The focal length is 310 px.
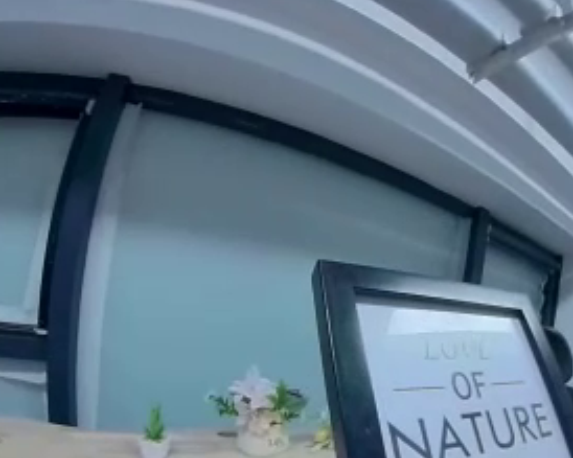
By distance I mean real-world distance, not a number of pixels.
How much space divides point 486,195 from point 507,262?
52.6 centimetres

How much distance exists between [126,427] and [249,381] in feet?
2.294

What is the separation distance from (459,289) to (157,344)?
1148 mm

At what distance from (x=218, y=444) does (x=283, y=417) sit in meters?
0.184

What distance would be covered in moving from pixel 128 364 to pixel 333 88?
1.138 meters

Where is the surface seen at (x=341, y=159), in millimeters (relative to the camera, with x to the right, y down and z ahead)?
(219, -290, 1349)

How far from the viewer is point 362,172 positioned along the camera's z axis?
1.387m

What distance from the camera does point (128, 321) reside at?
107.8 cm

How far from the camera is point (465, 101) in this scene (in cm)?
114.2

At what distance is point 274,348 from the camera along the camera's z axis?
1173mm

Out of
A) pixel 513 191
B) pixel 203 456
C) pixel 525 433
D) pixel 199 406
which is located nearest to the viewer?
pixel 525 433

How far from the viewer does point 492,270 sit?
1.521m

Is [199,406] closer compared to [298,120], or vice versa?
[199,406]

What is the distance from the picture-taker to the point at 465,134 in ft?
3.918

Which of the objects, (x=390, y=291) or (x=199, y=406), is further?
(x=199, y=406)

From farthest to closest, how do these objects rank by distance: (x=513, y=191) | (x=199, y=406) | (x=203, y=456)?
1. (x=513, y=191)
2. (x=199, y=406)
3. (x=203, y=456)

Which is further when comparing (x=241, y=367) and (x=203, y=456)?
(x=241, y=367)

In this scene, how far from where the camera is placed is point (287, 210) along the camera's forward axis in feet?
4.267

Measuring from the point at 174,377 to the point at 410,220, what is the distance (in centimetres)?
121.3

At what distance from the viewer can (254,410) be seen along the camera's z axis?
23.45 inches

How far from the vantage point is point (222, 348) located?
1.129 m

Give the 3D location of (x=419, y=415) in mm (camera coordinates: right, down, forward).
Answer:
(51, 73, 102)

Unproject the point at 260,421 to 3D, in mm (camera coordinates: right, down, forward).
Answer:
(-76, 402, 601)
